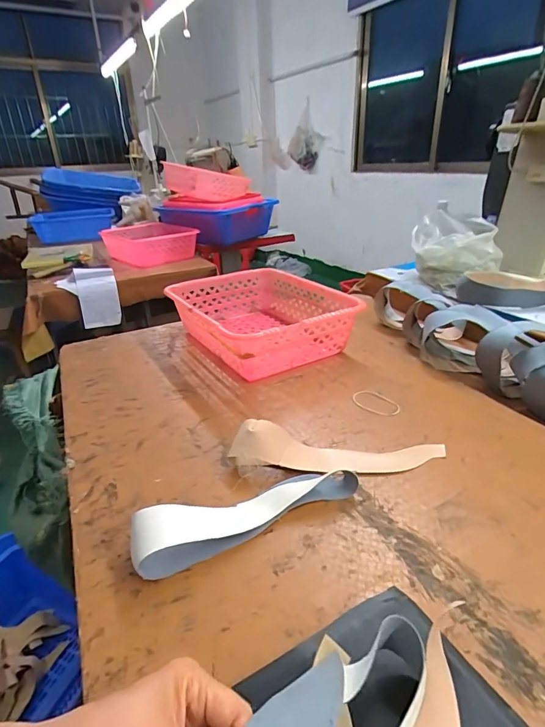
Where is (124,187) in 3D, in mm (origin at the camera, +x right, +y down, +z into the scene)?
(-823, -979, 2253)

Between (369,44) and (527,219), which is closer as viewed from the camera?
(527,219)

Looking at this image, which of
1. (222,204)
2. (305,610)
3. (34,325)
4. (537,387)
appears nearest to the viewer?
(305,610)

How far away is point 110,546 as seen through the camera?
1.546 feet

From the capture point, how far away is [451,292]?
40.04 inches

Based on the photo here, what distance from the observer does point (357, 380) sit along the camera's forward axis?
2.587ft

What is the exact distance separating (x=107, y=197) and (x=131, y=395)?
71.28 inches

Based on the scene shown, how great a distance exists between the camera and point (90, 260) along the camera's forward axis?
1549 mm

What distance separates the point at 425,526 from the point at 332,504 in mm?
112

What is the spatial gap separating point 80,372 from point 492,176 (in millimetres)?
1110

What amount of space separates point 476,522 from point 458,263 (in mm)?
748

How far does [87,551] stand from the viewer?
1.525ft

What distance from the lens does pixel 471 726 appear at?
0.30 meters

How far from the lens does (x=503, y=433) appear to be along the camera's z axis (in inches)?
24.29

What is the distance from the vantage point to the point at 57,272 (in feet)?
4.89

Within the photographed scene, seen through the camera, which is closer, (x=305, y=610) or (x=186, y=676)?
(x=186, y=676)

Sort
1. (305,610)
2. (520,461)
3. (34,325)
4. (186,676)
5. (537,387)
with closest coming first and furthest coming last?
(186,676), (305,610), (520,461), (537,387), (34,325)

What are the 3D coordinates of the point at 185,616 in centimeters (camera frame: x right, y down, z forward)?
(-8.6, 24.9, 40.0)

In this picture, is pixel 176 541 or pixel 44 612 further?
pixel 44 612

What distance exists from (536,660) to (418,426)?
1.101 ft

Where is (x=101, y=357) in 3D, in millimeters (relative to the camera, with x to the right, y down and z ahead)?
(-390, -13, 925)

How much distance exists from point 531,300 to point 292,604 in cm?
85.1

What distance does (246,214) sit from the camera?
5.571ft
